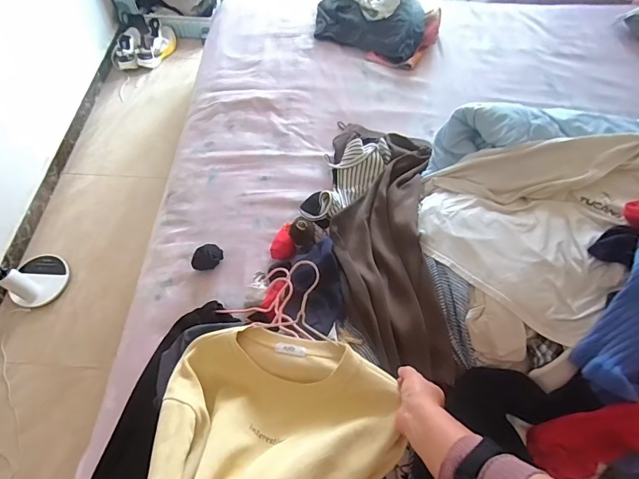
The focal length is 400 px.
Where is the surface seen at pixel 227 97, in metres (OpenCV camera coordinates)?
(-0.276, -0.424, 1.165)

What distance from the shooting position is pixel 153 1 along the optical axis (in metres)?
1.863

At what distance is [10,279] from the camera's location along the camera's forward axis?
120.6cm

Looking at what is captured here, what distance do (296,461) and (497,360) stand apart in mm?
405

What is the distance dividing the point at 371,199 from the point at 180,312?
1.658 feet

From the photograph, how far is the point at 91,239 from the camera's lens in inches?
56.25

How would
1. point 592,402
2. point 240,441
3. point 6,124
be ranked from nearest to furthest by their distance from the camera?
point 240,441
point 592,402
point 6,124

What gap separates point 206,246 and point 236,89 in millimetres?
565

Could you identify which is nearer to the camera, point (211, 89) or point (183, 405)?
point (183, 405)

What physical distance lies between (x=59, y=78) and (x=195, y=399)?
1.509 metres

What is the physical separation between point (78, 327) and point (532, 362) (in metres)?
1.389

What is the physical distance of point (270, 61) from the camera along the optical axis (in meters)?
1.265

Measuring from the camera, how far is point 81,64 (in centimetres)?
164.2

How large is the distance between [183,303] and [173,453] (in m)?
0.347

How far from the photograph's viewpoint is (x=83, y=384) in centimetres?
134.3

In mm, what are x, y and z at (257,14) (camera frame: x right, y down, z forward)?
(-218, -789, 1364)

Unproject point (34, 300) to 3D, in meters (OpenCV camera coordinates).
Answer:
(-0.949, 0.201, 1.282)

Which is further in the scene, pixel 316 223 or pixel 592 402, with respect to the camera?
pixel 316 223

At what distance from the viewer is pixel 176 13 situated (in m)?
1.875

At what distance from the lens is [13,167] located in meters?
1.315

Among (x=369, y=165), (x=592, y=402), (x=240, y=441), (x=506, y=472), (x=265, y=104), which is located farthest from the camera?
(x=265, y=104)

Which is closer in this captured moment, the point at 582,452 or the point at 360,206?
the point at 582,452

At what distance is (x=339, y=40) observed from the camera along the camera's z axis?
4.262ft
